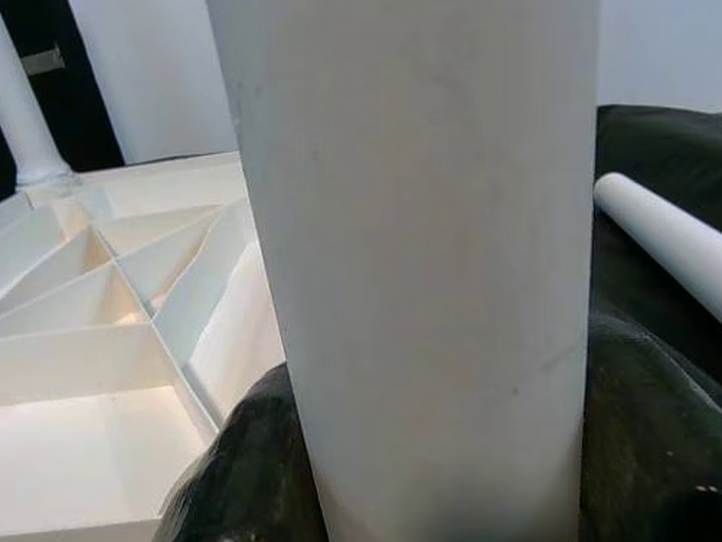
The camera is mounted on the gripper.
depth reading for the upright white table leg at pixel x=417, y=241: 2 inches
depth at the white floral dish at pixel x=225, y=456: not in this picture
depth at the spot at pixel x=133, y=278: 12 inches
